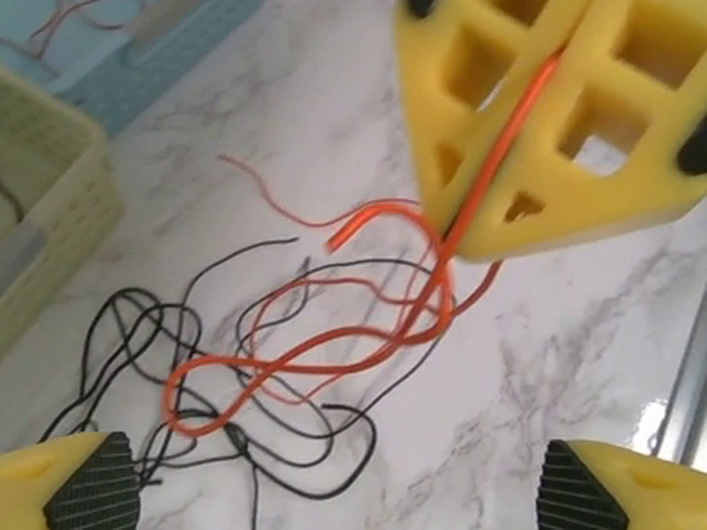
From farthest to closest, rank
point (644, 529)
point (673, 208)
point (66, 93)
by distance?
point (66, 93) > point (673, 208) > point (644, 529)

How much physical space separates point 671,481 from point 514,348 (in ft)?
1.139

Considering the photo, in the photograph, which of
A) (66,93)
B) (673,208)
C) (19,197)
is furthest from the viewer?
(19,197)

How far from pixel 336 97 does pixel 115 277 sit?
194 millimetres

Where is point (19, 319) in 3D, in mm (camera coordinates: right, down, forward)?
(-189, 31, 394)

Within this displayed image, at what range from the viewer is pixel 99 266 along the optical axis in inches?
17.00

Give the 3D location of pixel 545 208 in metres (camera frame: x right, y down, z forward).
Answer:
(0.027, -0.008, 0.100)

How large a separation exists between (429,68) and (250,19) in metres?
0.457

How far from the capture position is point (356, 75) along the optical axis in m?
0.505

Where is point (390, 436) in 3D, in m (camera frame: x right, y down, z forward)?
(0.020, 0.094, 0.394)

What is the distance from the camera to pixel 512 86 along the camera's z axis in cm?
9.8

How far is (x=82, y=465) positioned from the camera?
79 mm

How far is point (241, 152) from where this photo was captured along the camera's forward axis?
47.3 centimetres

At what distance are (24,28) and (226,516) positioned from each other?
377 millimetres

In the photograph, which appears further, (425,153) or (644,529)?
(425,153)

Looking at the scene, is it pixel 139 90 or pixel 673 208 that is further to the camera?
pixel 139 90

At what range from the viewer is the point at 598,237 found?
103mm

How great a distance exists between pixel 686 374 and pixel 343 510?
8.39 inches

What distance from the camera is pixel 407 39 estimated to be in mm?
104

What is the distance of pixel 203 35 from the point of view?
19.13 inches

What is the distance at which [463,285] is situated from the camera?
43.6cm

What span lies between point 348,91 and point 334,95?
0.011 metres
